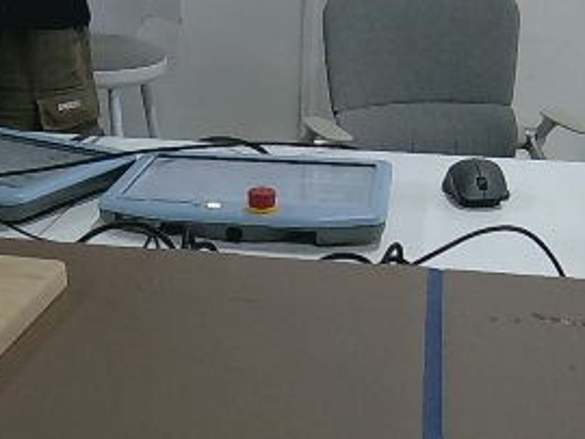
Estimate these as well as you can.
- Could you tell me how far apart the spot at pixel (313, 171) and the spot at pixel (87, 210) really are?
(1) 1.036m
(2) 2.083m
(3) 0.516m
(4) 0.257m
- (4) 0.257m
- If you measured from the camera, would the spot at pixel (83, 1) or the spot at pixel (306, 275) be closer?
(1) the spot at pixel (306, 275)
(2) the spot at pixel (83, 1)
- (1) the spot at pixel (306, 275)
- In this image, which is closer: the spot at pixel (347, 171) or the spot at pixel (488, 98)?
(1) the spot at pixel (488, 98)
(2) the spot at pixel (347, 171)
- (2) the spot at pixel (347, 171)
